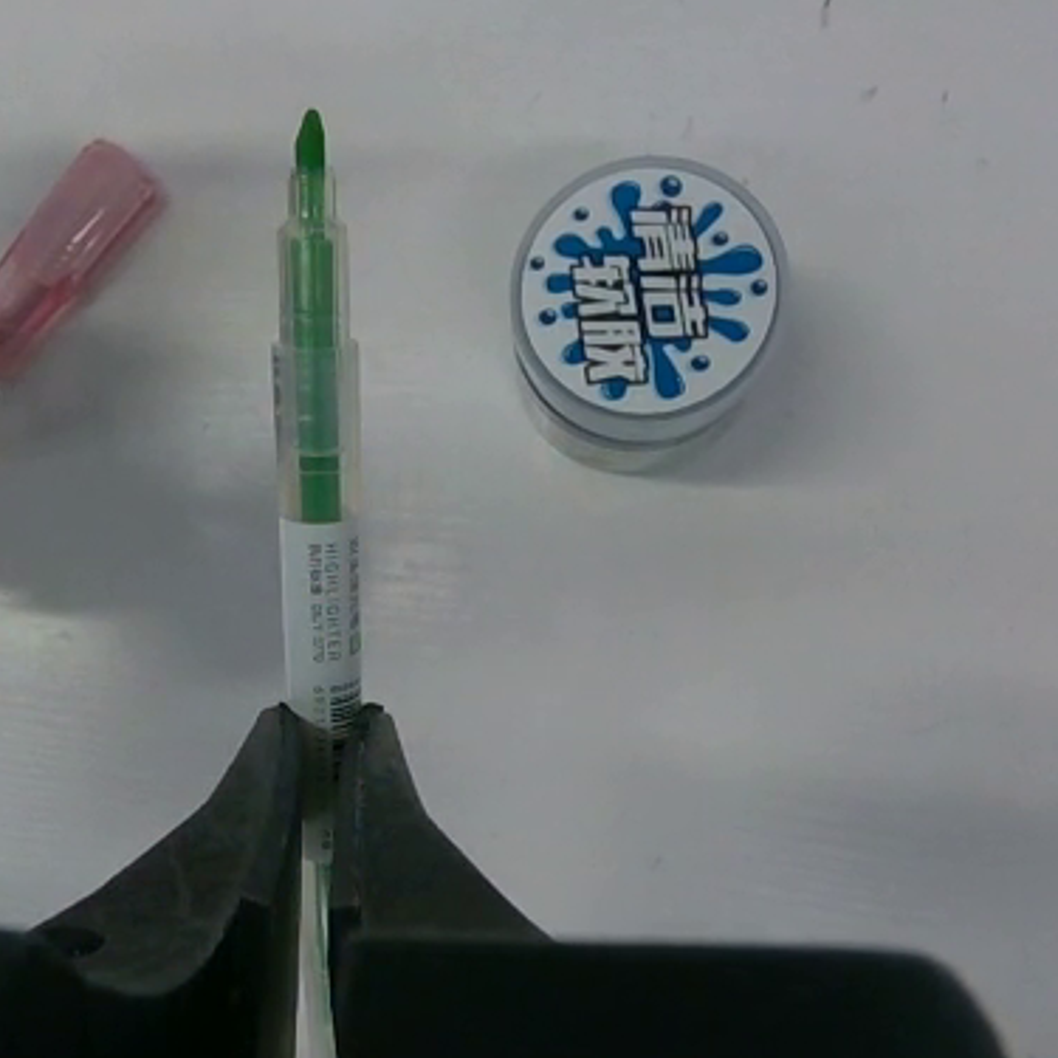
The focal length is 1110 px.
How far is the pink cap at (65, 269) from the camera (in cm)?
33.1
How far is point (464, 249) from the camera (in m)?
0.333
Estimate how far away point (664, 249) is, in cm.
25.5
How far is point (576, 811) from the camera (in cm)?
32.0
